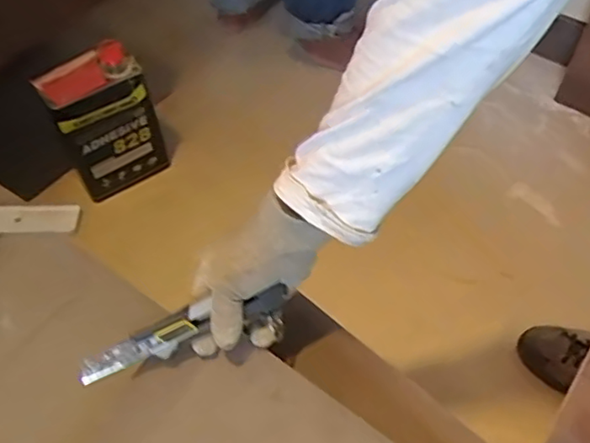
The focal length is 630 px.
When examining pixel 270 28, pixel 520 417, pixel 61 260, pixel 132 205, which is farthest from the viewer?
pixel 270 28

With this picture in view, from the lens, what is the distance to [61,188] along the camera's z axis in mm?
1203

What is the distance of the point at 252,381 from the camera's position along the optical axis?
0.575m

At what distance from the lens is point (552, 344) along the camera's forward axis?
3.043ft

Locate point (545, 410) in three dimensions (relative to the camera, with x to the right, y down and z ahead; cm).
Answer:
(36.6, 27.6, 91.3)

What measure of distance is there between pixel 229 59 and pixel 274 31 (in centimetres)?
12.5

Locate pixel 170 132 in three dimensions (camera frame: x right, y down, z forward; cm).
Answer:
(-26.5, -18.9, 133.0)

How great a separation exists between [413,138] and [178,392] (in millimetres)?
315

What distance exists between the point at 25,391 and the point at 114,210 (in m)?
0.644

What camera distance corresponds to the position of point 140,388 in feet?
1.864

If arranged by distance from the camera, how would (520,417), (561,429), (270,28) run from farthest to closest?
(270,28) > (520,417) > (561,429)

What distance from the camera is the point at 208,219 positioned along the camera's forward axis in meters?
1.377

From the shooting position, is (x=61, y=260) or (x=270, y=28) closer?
(x=61, y=260)

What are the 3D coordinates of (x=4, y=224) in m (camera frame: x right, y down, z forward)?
(-0.347, 0.004, 0.748)

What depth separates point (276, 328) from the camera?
57.4cm

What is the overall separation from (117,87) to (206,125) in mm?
269

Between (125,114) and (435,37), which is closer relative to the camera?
(435,37)

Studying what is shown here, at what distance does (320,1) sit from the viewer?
49.48 inches

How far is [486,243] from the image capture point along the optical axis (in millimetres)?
1144

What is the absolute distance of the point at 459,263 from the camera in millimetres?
1127

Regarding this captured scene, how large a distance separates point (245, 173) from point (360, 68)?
0.987 m

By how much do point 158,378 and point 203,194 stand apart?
806 millimetres

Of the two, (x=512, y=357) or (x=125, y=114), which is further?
(x=125, y=114)
